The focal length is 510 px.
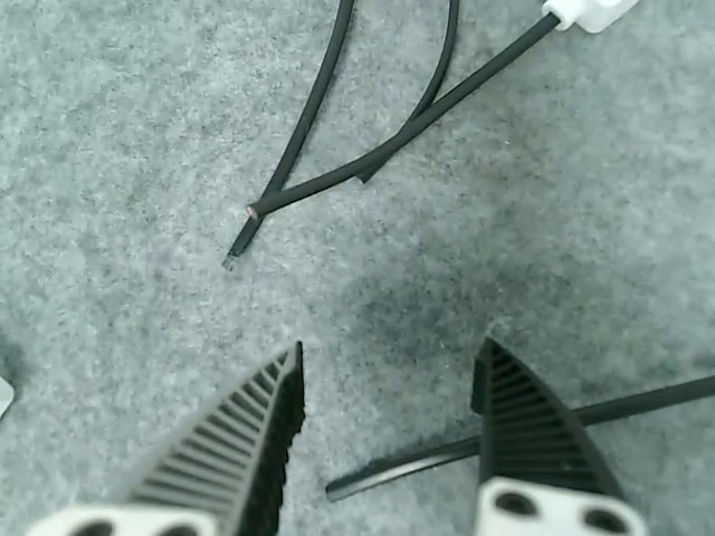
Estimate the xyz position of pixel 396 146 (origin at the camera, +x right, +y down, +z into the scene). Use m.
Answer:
(0.015, -0.037, 0.158)

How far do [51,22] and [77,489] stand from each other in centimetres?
15.2

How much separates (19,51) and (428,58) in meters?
0.131

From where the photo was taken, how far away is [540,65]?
0.520 ft

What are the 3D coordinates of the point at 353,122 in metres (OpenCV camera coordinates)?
(0.002, -0.045, 0.161)

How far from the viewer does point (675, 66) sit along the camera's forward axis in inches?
6.16

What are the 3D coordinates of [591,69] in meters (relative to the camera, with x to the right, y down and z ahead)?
(0.076, -0.060, 0.158)

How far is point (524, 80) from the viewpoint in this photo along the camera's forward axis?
0.159 m

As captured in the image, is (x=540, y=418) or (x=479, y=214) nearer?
(x=540, y=418)

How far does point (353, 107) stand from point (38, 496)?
0.166 m

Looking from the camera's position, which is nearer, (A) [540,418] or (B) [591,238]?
(A) [540,418]

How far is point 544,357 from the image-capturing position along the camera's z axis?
6.45 inches

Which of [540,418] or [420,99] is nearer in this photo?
[540,418]

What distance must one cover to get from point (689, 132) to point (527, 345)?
0.272 feet

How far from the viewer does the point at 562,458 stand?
0.277 feet

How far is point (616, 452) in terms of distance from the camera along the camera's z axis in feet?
0.521

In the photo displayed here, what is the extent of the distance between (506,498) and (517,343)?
0.095 meters

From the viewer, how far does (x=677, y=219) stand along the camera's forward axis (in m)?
0.160

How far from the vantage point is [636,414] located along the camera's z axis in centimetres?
15.6

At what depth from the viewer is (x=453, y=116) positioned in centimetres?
16.1

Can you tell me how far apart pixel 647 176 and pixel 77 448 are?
8.03 inches
